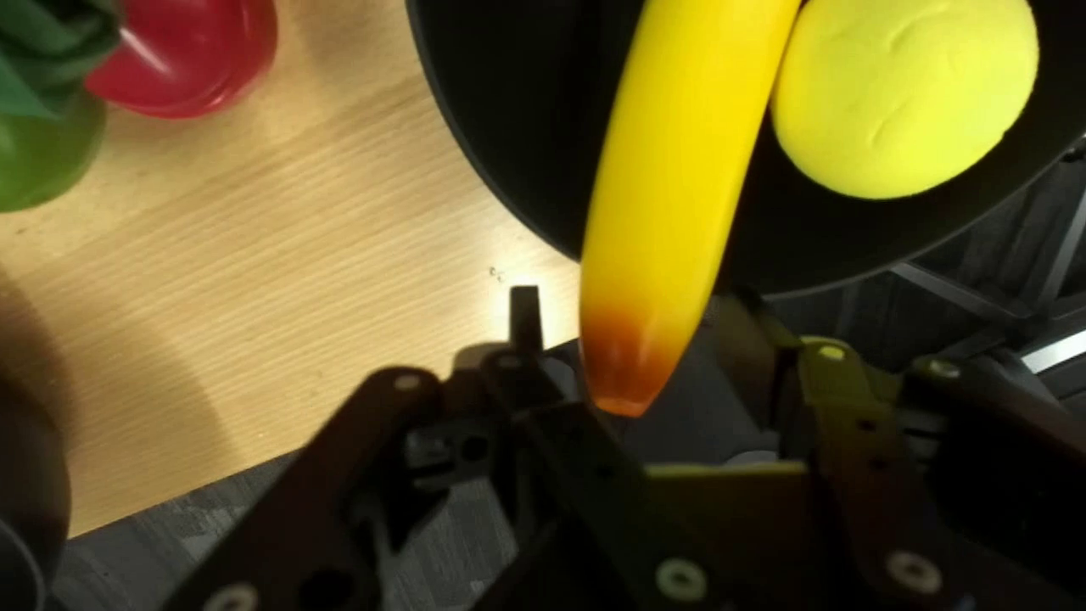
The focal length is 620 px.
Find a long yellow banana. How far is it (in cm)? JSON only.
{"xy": [707, 49], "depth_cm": 13.3}
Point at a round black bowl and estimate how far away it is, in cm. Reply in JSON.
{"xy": [522, 58], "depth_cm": 17.4}
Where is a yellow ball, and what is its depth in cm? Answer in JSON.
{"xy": [906, 75], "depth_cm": 14.0}
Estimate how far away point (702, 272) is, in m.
0.145
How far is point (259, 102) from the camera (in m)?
0.199
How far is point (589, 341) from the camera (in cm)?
15.2
